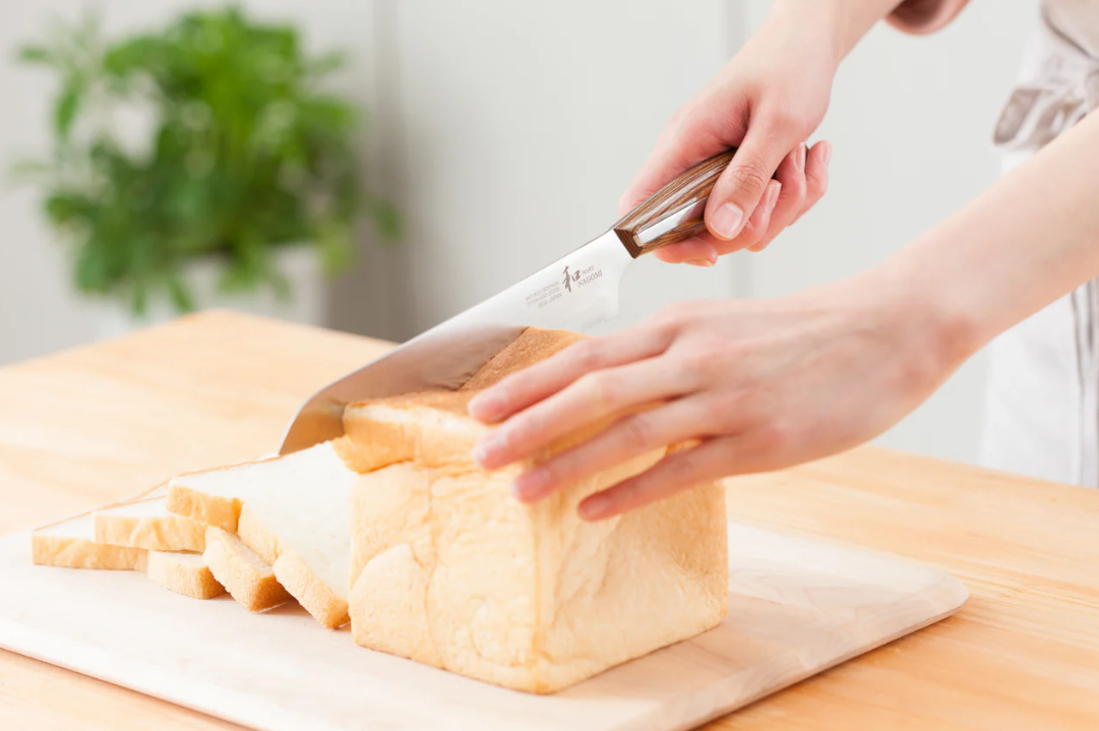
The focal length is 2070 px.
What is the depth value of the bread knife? About 79.7 centimetres
